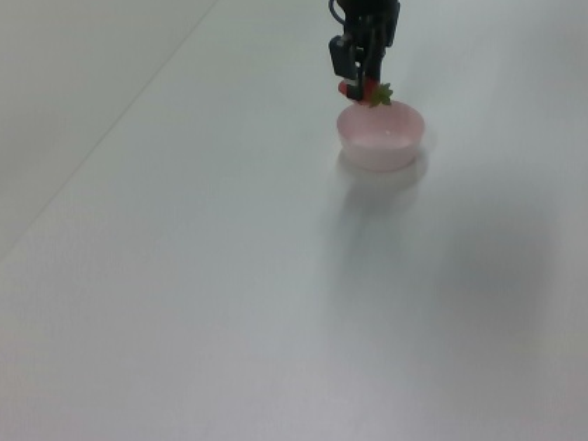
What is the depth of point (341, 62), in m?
1.014
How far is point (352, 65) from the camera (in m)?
1.018
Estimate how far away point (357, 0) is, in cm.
98.6
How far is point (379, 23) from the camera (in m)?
1.038
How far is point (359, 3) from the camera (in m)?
0.986
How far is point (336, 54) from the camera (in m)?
1.008
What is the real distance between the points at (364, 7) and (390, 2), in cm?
3.3
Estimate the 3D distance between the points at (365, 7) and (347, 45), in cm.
4.8
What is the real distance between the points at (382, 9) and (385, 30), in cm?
6.7
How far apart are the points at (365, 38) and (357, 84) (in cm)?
6.5
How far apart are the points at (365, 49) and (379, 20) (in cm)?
4.1
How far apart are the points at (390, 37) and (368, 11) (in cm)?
10.8
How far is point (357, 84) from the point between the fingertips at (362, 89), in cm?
3.7
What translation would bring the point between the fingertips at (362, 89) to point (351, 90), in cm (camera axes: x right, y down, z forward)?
-1.8, 0.3, -3.5
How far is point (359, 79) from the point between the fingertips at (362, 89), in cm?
4.5
